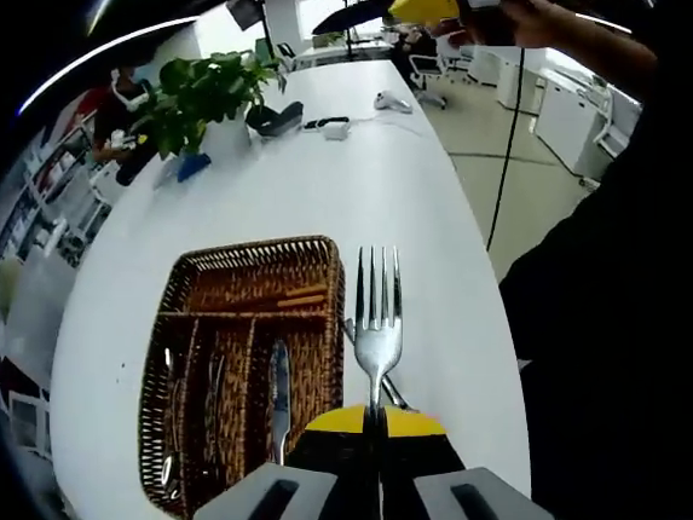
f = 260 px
Operator: For the fork at (x=377, y=319) and pixel (x=351, y=295), which is farther from the camera?
Robot: pixel (x=351, y=295)
Operator: What's the z-distance of the knife at (x=279, y=392) from the camera?
Robot: 0.236m
Operator: is the wicker cutlery basket at (x=248, y=271) further away than 0.2m from cam
Answer yes or no.
Robot: yes
Operator: Which has more distance from the camera: pixel (x=433, y=221) or pixel (x=477, y=375)?
Robot: pixel (x=433, y=221)
Operator: distance from the knife at (x=279, y=392) to the fork at (x=377, y=319)?
Robot: 0.169m
Operator: Could you estimate how far pixel (x=458, y=347) is from the camera?
Robot: 0.243m
